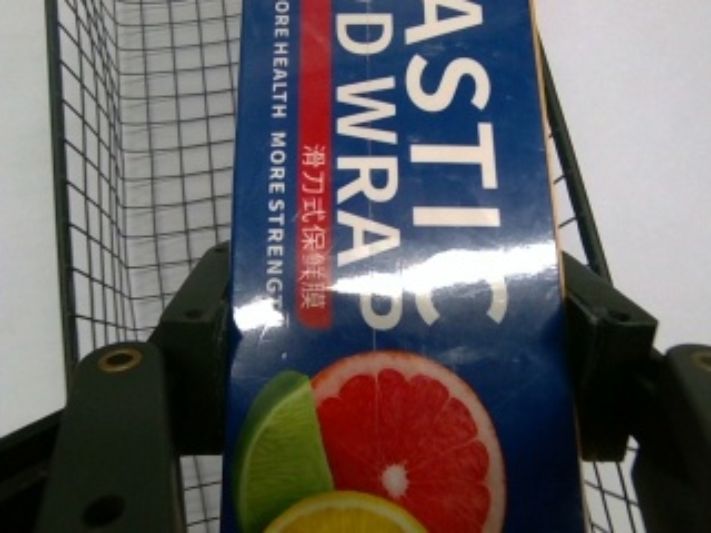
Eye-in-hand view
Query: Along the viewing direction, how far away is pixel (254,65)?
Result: Roughly 7.8 centimetres.
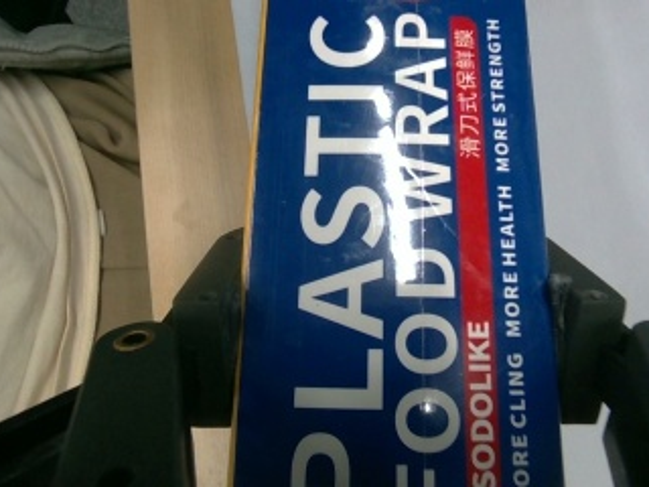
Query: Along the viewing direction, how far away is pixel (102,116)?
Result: Roughly 30.7 centimetres.
